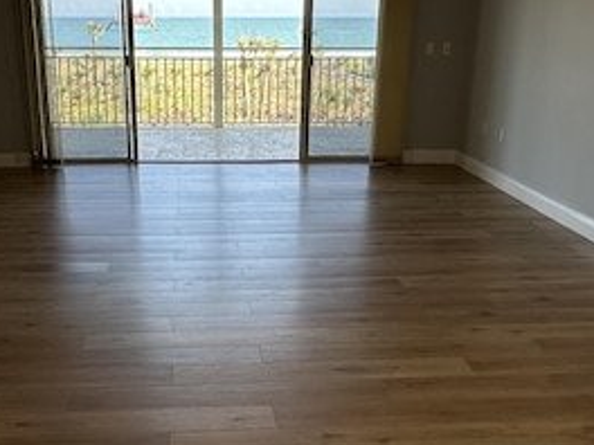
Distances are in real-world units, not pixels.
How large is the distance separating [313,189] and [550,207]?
1837 mm

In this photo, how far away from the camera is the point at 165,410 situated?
2607mm

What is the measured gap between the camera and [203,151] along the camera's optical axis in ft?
25.8

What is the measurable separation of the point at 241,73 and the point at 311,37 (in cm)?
249

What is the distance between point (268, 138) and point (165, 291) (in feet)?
17.0

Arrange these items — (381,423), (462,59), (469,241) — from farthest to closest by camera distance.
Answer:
(462,59), (469,241), (381,423)

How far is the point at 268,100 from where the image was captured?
965cm

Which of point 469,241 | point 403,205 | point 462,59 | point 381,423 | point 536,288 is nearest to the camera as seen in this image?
point 381,423

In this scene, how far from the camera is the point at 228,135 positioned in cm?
890

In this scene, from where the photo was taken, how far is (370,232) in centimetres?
504

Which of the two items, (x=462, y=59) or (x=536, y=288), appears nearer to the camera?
(x=536, y=288)

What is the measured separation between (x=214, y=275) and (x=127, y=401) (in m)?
1.46

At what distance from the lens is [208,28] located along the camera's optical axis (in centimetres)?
901

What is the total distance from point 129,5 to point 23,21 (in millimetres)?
952

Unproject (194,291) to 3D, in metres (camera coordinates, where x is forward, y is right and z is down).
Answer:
(3.83, -0.55, 0.37)

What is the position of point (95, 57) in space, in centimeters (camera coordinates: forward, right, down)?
(700, -192, -154)

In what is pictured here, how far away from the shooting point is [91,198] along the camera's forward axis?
5.76m

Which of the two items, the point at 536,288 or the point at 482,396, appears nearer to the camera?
the point at 482,396

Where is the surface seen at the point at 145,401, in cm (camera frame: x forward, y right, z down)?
(267, -58, 68)

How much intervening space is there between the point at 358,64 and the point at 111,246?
3976 millimetres

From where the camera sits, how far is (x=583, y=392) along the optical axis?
9.41 ft

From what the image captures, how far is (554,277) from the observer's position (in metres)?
4.26

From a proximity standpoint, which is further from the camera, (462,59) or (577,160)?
(462,59)
